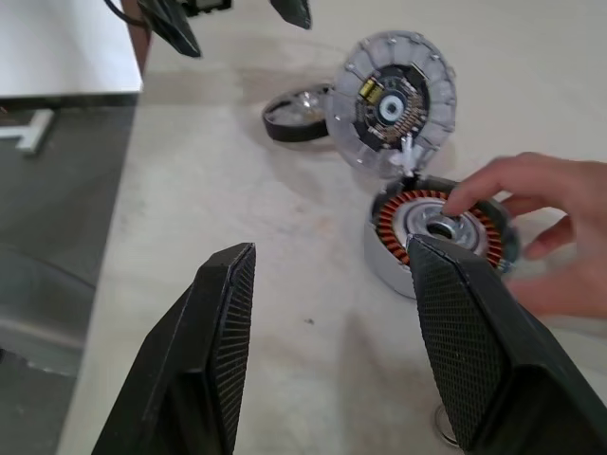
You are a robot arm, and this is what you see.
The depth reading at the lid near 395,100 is 10 in.
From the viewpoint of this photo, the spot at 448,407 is 3 in away.
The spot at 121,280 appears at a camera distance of 9 in.
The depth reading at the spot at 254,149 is 13 in.
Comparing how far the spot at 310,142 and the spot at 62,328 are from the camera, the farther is the spot at 62,328.
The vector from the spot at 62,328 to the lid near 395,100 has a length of 16 in.
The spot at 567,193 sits 7 in from the camera.
